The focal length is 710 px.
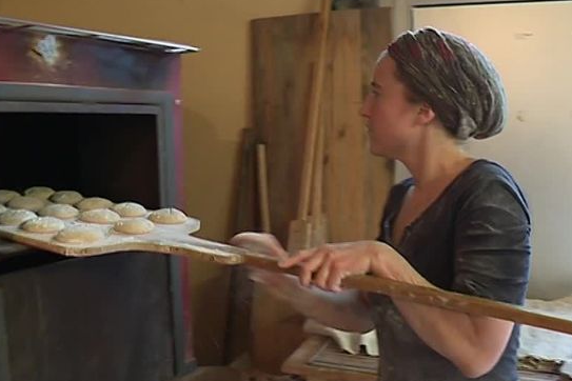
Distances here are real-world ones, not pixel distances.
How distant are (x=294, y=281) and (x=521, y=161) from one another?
0.88 m

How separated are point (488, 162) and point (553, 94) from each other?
87 centimetres

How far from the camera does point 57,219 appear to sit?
1.34 m

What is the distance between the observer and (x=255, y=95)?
2.11 m

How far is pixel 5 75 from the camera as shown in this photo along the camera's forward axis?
1.20 metres

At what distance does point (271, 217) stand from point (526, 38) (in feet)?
2.83

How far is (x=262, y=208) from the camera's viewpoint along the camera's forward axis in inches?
81.9

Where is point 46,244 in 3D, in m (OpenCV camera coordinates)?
(-0.40, 0.09, 1.19)

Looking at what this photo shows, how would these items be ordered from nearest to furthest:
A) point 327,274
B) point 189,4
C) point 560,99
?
1. point 327,274
2. point 560,99
3. point 189,4

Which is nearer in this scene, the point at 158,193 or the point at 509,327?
the point at 509,327

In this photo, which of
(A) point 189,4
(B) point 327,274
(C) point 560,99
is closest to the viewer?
(B) point 327,274

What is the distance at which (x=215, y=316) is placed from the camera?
218cm

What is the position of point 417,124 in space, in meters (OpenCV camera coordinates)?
(0.21, -0.11, 1.13)

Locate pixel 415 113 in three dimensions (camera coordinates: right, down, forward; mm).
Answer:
(206, -123, 1125)

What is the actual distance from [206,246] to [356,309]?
309 mm

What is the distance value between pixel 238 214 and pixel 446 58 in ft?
3.83

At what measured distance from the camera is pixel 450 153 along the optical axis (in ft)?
3.73

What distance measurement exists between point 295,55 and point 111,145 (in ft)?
2.12

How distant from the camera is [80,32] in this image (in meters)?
1.27

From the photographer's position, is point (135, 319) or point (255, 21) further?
point (255, 21)

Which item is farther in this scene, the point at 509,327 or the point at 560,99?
the point at 560,99

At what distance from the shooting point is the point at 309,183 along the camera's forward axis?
1994mm

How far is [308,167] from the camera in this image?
1987mm
